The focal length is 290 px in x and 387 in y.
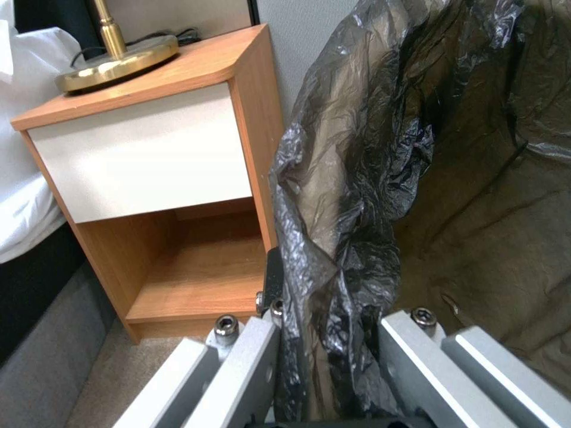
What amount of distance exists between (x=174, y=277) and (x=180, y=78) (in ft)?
1.30

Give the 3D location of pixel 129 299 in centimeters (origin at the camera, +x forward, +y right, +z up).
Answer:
(63.1, -33.8, -13.4)

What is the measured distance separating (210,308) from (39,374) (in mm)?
297

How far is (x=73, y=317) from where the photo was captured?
22.79 inches

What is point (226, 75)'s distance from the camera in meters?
0.38

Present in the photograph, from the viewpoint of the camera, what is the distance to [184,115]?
404 millimetres

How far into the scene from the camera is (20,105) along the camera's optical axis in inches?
18.37

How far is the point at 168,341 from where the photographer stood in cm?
63.4

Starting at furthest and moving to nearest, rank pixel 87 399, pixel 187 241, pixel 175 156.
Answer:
pixel 187 241 → pixel 87 399 → pixel 175 156

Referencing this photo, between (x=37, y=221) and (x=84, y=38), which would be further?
(x=84, y=38)

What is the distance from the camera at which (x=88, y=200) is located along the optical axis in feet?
1.60

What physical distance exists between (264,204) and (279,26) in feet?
1.06

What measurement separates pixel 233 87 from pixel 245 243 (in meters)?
0.37

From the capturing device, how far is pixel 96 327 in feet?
2.09

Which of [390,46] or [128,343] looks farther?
[128,343]

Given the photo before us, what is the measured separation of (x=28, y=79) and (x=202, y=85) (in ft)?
1.10

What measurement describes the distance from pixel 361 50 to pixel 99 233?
590 mm

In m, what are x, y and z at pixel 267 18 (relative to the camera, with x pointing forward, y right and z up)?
(0.607, -0.036, 0.312)

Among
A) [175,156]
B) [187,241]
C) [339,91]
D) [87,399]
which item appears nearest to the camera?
[339,91]

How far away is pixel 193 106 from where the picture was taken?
1.307 ft

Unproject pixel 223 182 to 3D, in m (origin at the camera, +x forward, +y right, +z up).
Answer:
(0.443, -0.093, 0.040)

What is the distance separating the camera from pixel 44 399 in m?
0.51
